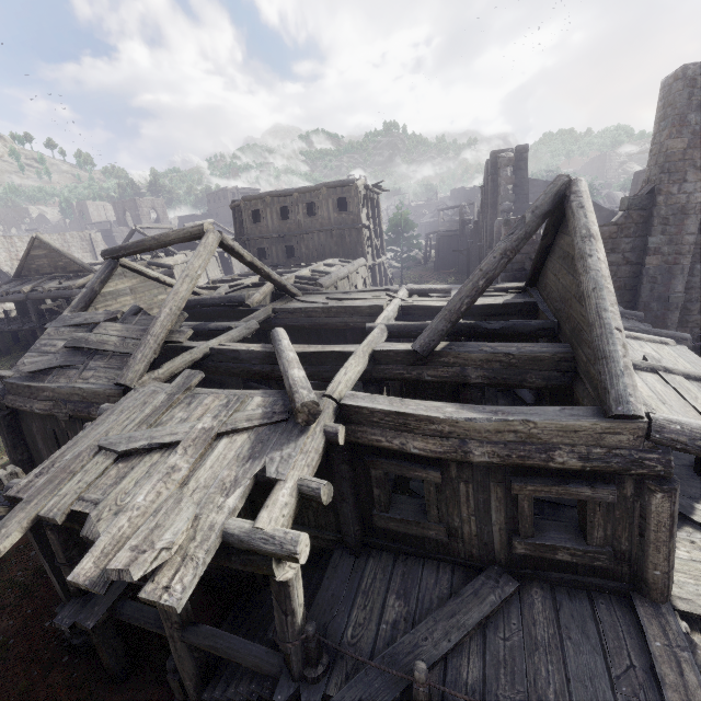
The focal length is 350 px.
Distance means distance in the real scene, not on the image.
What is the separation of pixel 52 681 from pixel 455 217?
252ft

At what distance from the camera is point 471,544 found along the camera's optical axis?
6109 mm

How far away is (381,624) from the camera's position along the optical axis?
557 centimetres

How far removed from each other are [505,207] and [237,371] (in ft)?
57.0

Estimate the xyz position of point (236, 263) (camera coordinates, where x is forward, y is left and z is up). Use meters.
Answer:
(42.47, 13.87, 10.55)

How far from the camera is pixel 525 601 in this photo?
5.62 meters

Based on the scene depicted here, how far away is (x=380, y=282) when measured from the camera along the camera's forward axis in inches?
1183

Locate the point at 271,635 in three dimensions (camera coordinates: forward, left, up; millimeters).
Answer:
(6285, 1424, -5117)

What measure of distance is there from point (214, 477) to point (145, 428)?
2052 millimetres

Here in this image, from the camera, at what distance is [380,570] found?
21.0 ft

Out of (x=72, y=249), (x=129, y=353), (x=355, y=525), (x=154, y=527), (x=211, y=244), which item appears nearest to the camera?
(x=154, y=527)

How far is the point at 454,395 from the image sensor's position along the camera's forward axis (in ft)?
31.4

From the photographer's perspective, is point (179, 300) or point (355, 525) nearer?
point (355, 525)

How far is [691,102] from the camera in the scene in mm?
10898

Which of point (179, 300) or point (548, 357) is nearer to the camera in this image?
point (548, 357)

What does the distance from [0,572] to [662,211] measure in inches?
931

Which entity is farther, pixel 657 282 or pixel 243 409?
pixel 657 282

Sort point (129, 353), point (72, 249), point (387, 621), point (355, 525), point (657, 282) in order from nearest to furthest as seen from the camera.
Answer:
point (387, 621) < point (355, 525) < point (129, 353) < point (657, 282) < point (72, 249)

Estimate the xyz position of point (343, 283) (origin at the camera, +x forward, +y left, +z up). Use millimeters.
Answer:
(18781, 381, 3610)

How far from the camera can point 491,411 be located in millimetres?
5434

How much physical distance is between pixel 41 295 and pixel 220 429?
93.8 ft

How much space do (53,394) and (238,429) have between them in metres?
6.09

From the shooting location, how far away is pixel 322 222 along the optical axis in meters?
25.3
